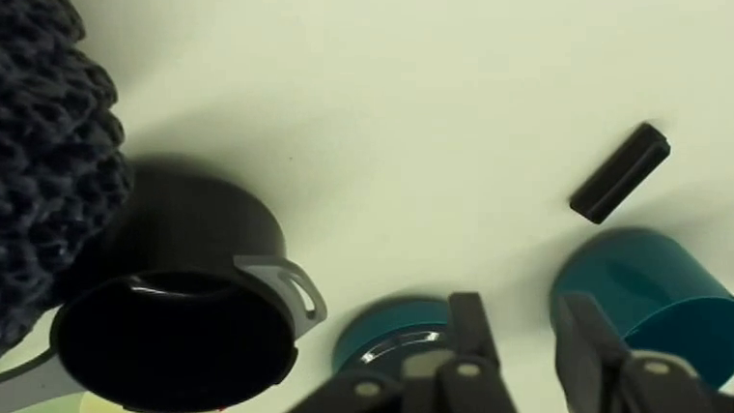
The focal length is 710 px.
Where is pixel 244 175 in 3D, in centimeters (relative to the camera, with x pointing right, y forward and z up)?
(-6.8, 39.9, 1.7)

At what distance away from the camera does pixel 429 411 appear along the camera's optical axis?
0.121 m

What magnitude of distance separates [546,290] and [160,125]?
286 mm

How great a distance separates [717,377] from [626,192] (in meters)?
0.147

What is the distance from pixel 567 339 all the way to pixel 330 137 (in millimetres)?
255

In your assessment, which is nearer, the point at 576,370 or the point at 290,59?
the point at 576,370

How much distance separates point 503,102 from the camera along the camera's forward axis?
0.403 m

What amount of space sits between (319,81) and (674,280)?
0.250 meters

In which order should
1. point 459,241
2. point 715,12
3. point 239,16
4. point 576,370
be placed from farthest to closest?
point 459,241 → point 715,12 → point 239,16 → point 576,370

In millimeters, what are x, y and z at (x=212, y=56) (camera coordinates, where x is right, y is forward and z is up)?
(-75, 356, 73)

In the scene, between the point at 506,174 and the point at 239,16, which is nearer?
the point at 239,16

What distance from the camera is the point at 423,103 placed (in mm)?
393

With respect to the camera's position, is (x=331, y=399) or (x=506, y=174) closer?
(x=331, y=399)

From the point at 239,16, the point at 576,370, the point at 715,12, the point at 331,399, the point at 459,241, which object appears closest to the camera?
the point at 331,399

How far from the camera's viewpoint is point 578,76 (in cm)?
40.3

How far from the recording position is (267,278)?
32.9 centimetres

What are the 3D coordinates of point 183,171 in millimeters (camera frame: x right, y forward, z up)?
(-100, 390, 18)

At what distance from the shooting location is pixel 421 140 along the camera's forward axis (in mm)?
407

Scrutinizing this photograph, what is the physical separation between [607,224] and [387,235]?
15.2cm

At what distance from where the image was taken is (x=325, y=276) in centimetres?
45.4

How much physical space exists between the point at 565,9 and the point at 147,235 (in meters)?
0.241

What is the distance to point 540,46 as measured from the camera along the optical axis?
1.269 ft

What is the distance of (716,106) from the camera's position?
432 mm
